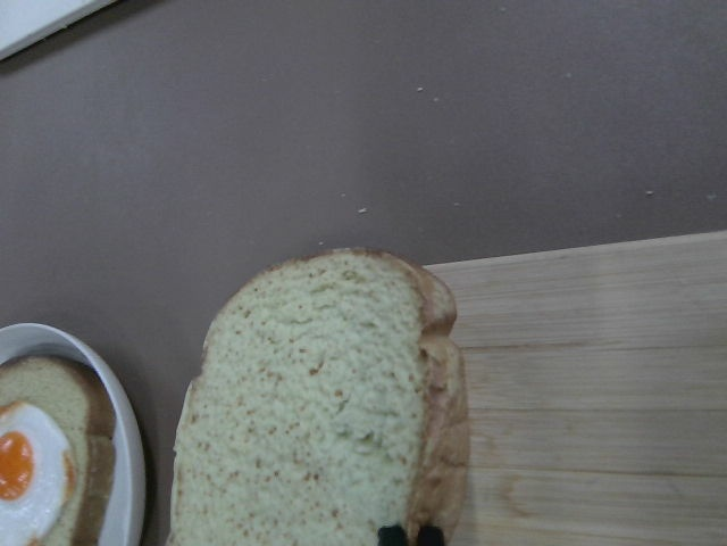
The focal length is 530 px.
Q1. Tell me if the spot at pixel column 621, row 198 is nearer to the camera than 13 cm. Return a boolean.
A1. False

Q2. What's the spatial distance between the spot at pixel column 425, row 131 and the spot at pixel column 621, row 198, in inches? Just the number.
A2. 3.9

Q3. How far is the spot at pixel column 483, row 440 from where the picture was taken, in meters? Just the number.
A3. 0.218

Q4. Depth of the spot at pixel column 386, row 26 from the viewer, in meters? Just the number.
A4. 0.288

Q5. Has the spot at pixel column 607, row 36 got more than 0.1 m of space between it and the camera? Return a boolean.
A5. True

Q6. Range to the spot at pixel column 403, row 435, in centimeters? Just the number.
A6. 14.4

